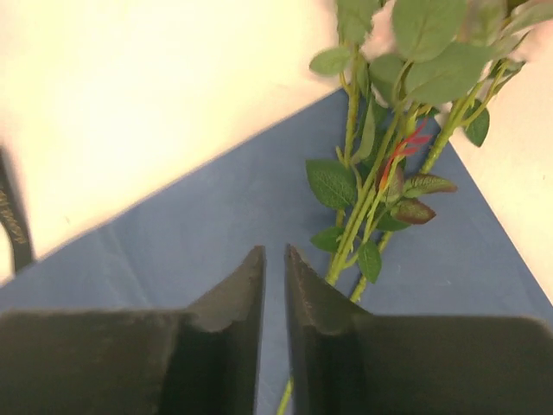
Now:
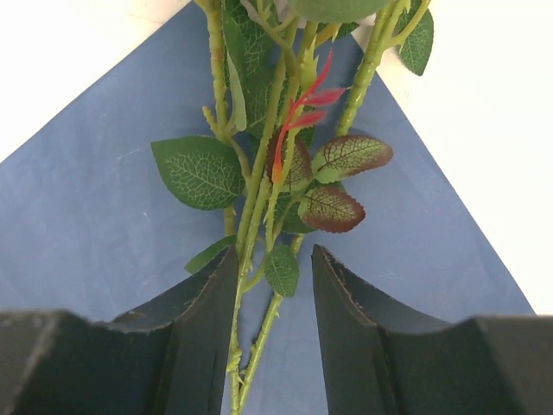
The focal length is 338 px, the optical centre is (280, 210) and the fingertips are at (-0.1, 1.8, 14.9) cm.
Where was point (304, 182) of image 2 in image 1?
[396, 197]
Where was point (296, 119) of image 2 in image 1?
[401, 150]
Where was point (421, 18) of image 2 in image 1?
[480, 112]
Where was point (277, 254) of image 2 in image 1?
[369, 247]
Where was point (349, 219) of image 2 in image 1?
[425, 218]
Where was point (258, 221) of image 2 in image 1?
[363, 216]
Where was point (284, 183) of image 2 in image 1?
[383, 194]
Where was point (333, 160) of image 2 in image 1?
[417, 185]
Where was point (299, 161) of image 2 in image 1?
[395, 181]
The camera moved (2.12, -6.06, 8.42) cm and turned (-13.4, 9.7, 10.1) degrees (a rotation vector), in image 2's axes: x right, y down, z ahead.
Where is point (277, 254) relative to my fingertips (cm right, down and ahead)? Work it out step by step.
In image 1: (369, 247)
Lens distortion: small
Without the rotation = (369, 247) rotated by (13.4, -9.7, -10.1) degrees = (308, 157)
Disparity in y = 157 - 254 = -97 px
Pixels from centre = 157 - 210 = -53 px
Depth = (focal length · move down - pixels from centre · move ahead) / disparity = (338 · (-6.06) - (-53) · 8.42) / (-97) = (-2048.28 - (-446.26)) / (-97) = -1602.02 / (-97) = 16.5 cm
Right of the camera = (x - centre x) · depth / focal length = (277 - 280) · 16.5 / 338 = -0.1 cm
Down from the camera = (y - centre y) · depth / focal length = (254 - 210) · 16.5 / 338 = 2.1 cm
From the fingertips = (right, down, depth) - fingertips = (-0.1, 2.1, 16.5) - (-0.1, 1.8, 14.9) = (0.0, 0.3, 1.6) cm
Between the fingers? maybe
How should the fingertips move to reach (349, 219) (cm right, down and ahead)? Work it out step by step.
In image 1: (425, 218)
Lens distortion: small
Without the rotation = (425, 218) rotated by (13.4, -9.7, -10.1) degrees = (357, 120)
Disparity in y = 120 - 219 = -99 px
Pixels from centre = 120 - 210 = -90 px
Depth = (focal length · move down - pixels from centre · move ahead) / disparity = (338 · (-6.06) - (-90) · 8.42) / (-99) = (-2048.28 - (-757.8)) / (-99) = -1290.48 / (-99) = 13.0 cm
Right of the camera = (x - centre x) · depth / focal length = (349 - 280) · 13.0 / 338 = 2.7 cm
Down from the camera = (y - centre y) · depth / focal length = (219 - 210) · 13.0 / 338 = 0.3 cm
From the fingertips = (right, down, depth) - fingertips = (2.7, 0.3, 13.0) - (-0.1, 1.8, 14.9) = (2.8, -1.5, -1.9) cm
Between the fingers? no
